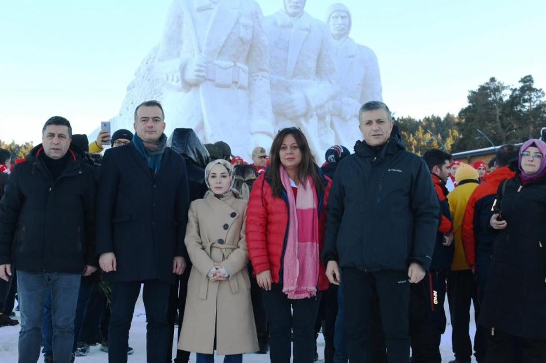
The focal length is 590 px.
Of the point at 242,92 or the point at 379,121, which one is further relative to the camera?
the point at 242,92

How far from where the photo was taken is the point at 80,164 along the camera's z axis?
3867 millimetres

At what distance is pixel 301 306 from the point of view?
12.1 ft

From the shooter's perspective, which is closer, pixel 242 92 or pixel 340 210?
pixel 340 210

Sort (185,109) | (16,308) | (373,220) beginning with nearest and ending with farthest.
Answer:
(373,220) → (16,308) → (185,109)

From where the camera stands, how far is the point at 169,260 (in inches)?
147

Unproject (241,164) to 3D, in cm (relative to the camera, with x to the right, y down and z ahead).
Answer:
(-30, -16, 560)

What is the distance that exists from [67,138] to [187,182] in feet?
2.70

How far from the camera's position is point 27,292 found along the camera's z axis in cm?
367

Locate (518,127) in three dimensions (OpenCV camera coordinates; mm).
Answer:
(17772, -3890, 43200)

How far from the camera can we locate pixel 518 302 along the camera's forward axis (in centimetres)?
389

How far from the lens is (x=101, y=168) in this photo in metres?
3.78

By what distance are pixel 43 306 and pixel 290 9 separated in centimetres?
1418

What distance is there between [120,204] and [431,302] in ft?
7.09

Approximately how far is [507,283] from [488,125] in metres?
42.2

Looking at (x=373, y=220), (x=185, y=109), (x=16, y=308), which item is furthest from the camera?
(x=185, y=109)

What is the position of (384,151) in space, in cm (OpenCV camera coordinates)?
(67, -18, 360)

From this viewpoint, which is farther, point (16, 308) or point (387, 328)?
point (16, 308)

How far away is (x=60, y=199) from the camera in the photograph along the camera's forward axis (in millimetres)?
3719

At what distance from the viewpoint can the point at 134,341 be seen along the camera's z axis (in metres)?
5.60

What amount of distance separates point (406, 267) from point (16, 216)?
2.43 metres

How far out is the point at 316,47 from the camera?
1642cm

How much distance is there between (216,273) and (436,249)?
186cm
